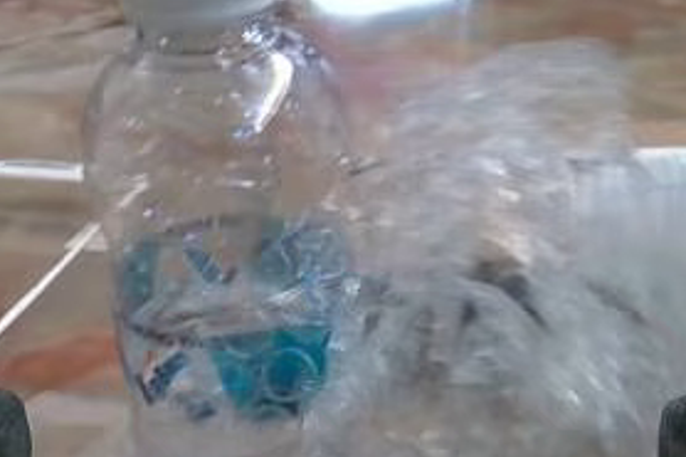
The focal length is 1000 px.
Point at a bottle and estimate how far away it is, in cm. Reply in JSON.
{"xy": [215, 122], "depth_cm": 18.1}
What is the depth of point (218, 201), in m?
0.186
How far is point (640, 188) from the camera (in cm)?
18.6
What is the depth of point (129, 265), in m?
0.200
